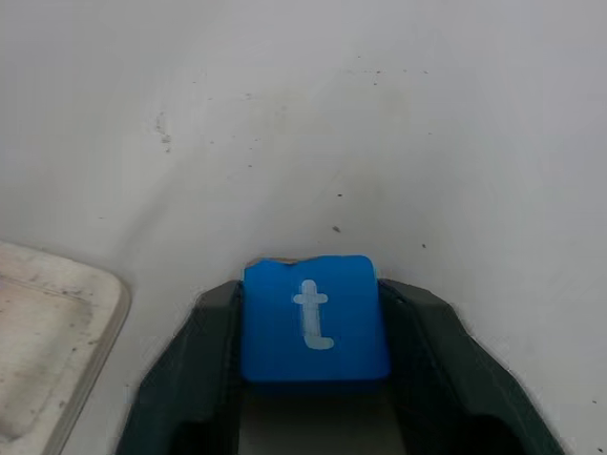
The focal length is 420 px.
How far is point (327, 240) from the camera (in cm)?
11.6
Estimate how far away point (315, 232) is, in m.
0.118
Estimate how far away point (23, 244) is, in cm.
11.9
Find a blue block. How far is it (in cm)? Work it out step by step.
Pixel: (312, 328)
Edge pixels: (313, 259), (316, 382)
Size in pixels = √((316 - 313)² + (382 - 259)²) = 123 px
Real size ≈ 2.8 cm
Depth = focal length · real size / size in pixels = 420 · 2.8 / 123 = 9.6 cm
